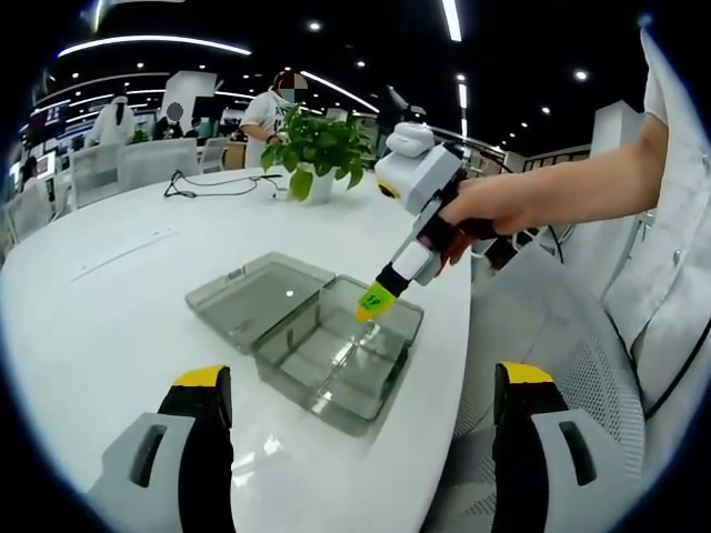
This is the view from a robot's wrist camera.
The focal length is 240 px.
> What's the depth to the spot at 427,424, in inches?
I'd estimate 7 in.
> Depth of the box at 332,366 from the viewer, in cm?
I'd say 22 cm.
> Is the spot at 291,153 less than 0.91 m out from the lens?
yep
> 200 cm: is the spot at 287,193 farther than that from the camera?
nope
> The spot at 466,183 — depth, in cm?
20 cm from the camera.
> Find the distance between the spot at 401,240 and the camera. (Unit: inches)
The camera is 23 in from the spot at 401,240.
